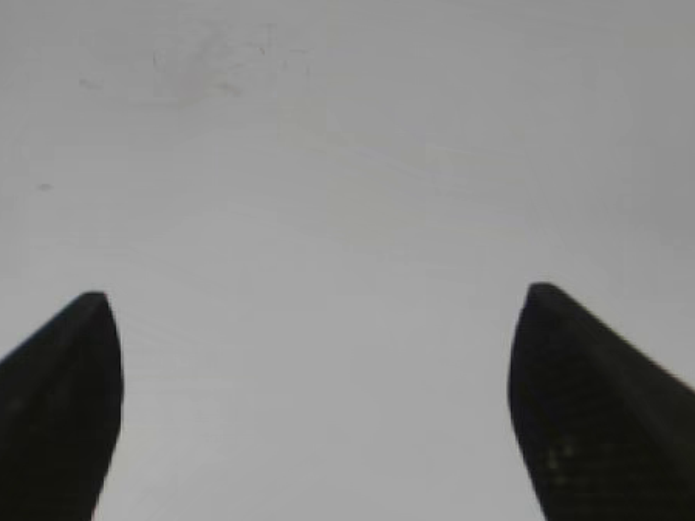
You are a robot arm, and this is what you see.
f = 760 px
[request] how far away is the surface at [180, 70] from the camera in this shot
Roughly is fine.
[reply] 0.44 meters
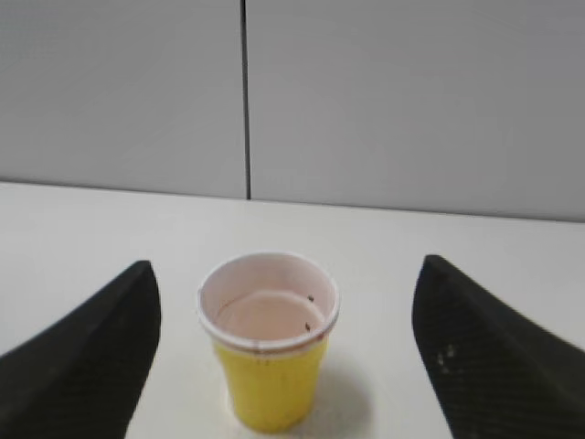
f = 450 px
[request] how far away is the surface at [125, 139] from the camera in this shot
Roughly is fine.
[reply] 0.45 meters
